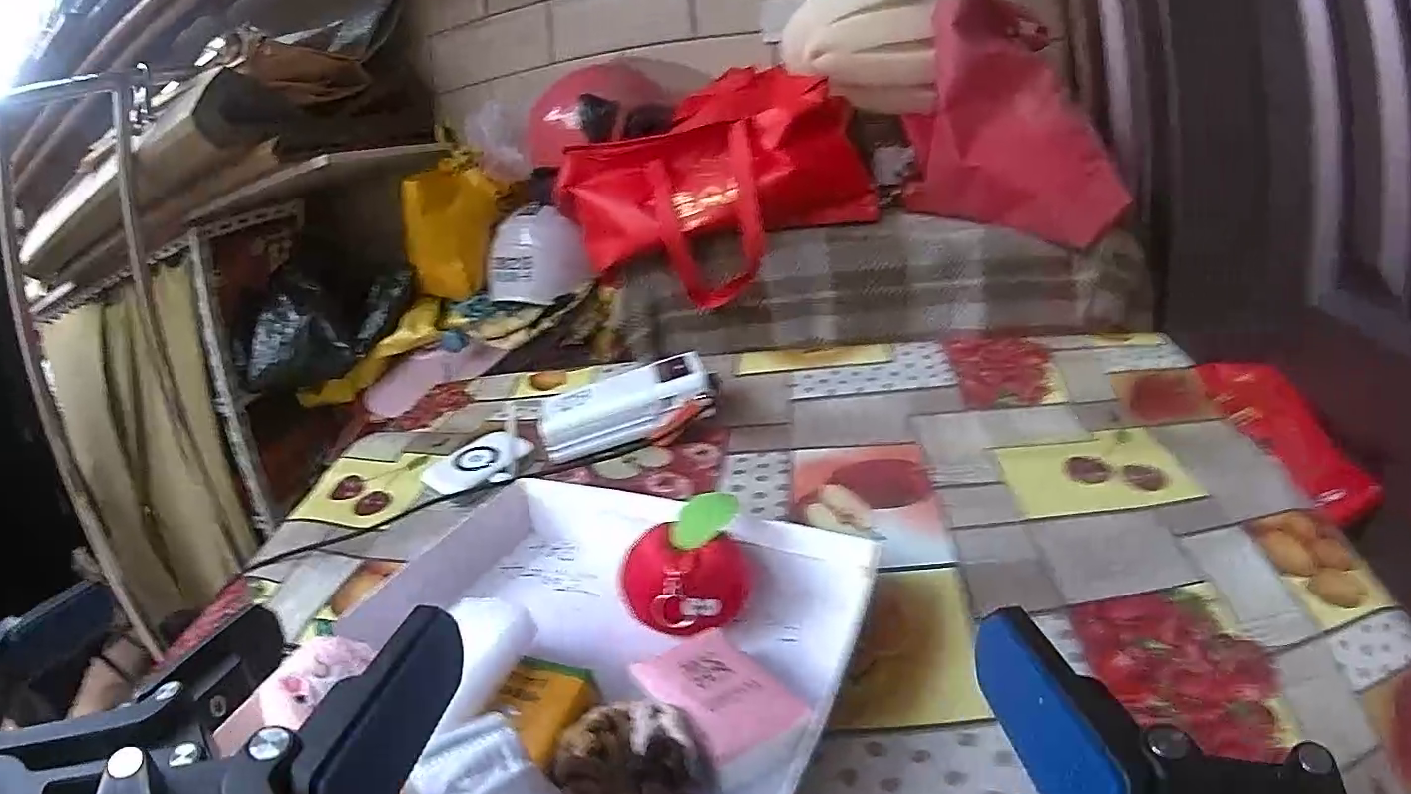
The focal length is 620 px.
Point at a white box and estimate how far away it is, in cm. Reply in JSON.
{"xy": [825, 625], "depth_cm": 32.0}
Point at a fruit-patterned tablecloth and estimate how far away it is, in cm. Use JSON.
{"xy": [1073, 477], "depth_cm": 41.3}
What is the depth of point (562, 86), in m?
0.85
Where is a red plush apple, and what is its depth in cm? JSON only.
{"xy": [684, 580], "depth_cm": 30.5}
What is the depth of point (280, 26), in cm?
97.2
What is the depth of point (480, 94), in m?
1.04
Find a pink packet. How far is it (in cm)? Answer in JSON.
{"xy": [719, 690], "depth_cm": 24.8}
